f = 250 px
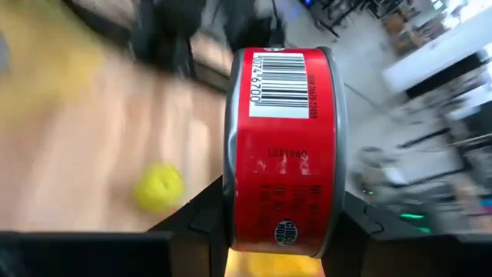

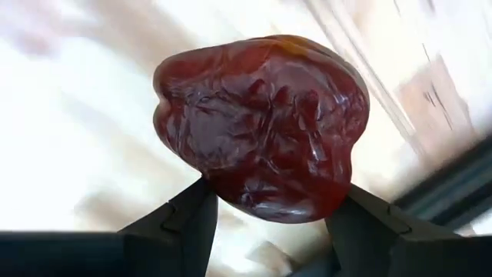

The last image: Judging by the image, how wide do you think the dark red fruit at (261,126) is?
About 0.075 m.
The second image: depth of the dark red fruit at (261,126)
It's roughly 0.078 m from the lens.
